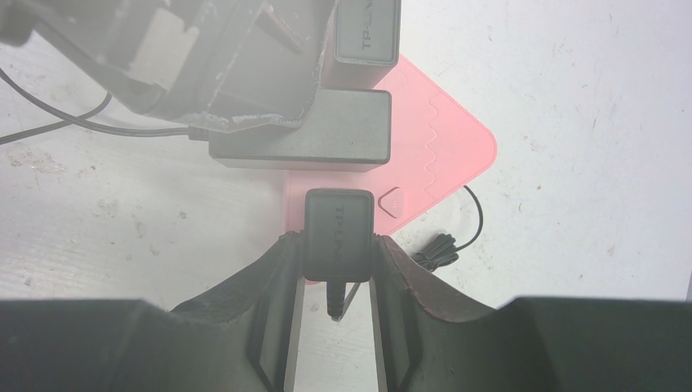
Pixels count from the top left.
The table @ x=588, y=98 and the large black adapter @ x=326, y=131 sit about 12.5 inches from each other.
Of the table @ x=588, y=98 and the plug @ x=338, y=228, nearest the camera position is the plug.
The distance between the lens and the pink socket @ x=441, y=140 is 7.4 inches.
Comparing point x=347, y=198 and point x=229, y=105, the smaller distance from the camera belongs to point x=229, y=105.
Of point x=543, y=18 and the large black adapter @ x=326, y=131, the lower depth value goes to the large black adapter @ x=326, y=131.
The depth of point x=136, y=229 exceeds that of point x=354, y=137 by 1.4 inches.
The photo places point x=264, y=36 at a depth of 3.1 inches.
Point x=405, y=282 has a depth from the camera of 3.5 inches.
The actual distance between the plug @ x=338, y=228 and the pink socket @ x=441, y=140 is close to 3.5 inches.
